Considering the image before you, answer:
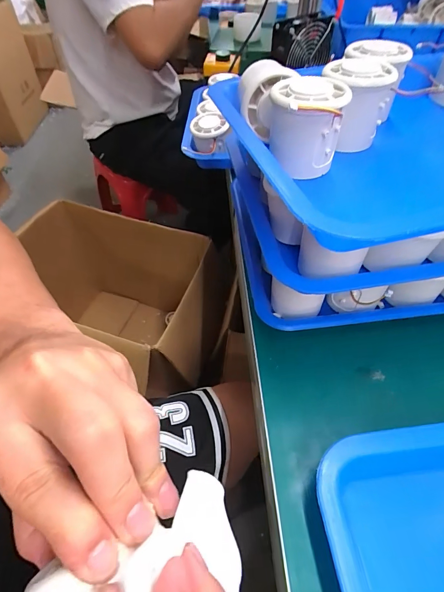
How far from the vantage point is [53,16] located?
70.4cm

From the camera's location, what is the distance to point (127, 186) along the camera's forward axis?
3.619 ft

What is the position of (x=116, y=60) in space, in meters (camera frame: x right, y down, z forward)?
(-0.247, -0.547, 0.785)

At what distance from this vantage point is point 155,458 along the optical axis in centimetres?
15.0

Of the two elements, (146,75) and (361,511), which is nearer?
(361,511)

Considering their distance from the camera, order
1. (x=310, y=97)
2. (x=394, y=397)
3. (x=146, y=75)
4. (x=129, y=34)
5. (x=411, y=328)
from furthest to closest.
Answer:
(x=146, y=75) → (x=129, y=34) → (x=411, y=328) → (x=394, y=397) → (x=310, y=97)

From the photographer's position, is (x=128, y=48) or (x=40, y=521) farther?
(x=128, y=48)

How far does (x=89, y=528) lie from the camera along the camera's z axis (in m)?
0.12

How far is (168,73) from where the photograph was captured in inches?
38.28

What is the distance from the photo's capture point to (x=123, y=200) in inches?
46.15

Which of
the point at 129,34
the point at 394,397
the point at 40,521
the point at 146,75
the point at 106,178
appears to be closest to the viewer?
the point at 40,521

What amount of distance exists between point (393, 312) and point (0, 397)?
30.2 cm

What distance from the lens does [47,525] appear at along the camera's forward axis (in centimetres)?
11.7

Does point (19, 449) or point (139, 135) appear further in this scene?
point (139, 135)

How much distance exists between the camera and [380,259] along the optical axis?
279mm

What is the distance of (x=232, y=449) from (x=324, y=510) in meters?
0.31

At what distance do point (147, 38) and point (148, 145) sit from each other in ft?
0.78

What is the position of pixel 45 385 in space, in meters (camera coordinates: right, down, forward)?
(-0.070, 0.036, 0.135)

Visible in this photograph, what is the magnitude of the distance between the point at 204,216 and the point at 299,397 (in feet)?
2.37

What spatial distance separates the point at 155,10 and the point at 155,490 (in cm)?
81.3

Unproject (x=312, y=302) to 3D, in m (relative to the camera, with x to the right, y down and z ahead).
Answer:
(0.085, 0.006, 0.320)

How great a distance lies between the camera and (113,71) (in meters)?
0.81
